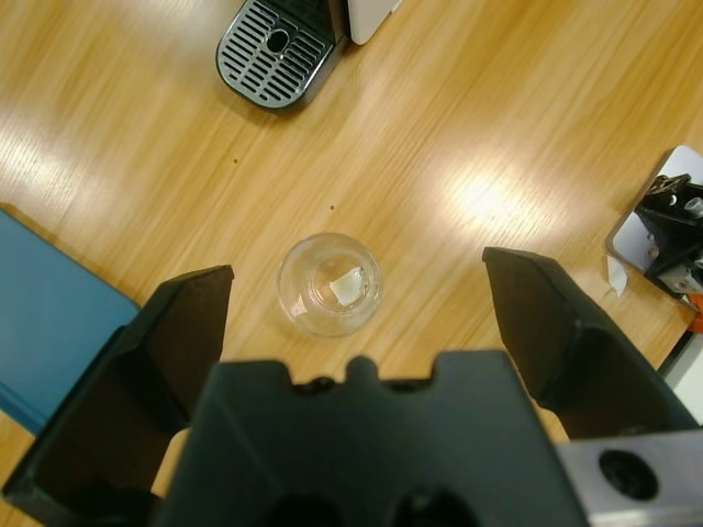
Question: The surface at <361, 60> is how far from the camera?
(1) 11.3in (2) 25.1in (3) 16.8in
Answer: 1

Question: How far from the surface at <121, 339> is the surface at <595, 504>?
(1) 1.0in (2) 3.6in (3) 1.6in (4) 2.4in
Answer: 2

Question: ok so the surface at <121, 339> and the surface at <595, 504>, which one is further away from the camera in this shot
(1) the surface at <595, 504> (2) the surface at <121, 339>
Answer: 2

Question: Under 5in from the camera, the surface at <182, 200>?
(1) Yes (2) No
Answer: 2

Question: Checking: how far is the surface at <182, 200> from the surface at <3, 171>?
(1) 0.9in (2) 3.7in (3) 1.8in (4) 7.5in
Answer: 4

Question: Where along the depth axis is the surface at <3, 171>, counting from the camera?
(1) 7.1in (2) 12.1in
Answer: 2

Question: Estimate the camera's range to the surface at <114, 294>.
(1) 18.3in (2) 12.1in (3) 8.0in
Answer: 2

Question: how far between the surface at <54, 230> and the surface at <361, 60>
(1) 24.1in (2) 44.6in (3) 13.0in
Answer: 3

